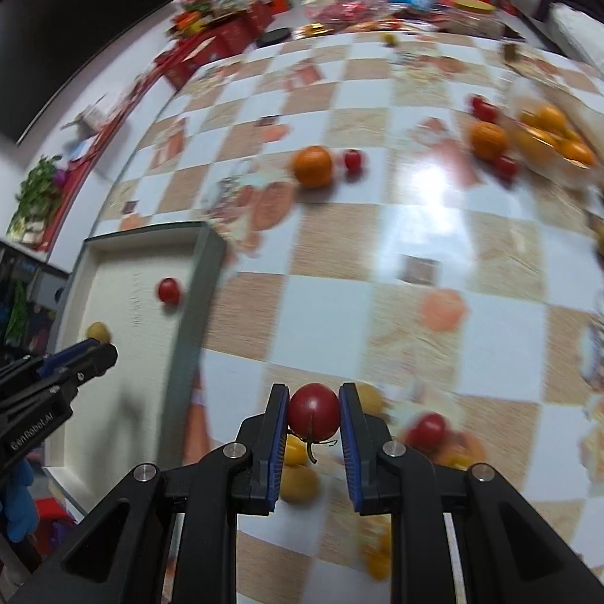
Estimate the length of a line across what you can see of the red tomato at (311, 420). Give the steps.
Actual span: about 2.2 cm
Edges: (295, 437), (337, 395)
Apparent span = sqrt((337 - 295)^2 + (437 - 395)^2) = 59 px
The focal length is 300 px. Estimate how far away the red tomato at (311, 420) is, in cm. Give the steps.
Distance = focal length * actual span / apparent span = 300 * 2.2 / 59 = 11.2 cm
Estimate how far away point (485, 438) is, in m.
0.15
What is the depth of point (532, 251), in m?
0.17
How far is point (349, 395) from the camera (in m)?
0.10
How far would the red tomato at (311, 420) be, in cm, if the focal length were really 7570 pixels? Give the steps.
Distance = focal length * actual span / apparent span = 7570 * 2.2 / 59 = 282.3 cm
